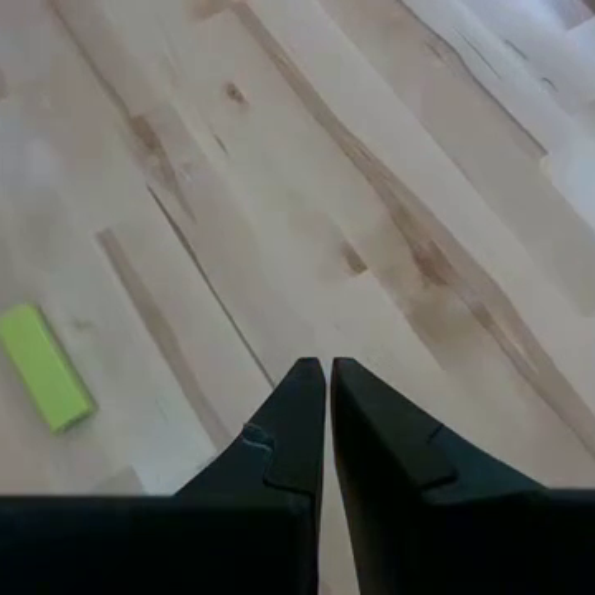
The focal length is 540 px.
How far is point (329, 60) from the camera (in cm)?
37.6
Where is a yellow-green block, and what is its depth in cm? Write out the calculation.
Pixel: (58, 390)
Edges: (22, 378), (64, 353)
Span in pixels = sqrt((64 - 22)^2 + (378 - 353)^2) = 49 px
True span ≈ 2.6 cm
Distance = focal length * true span / span in pixels = 540 * 2.6 / 49 = 28.7 cm
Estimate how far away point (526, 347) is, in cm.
31.1
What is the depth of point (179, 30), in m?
0.39
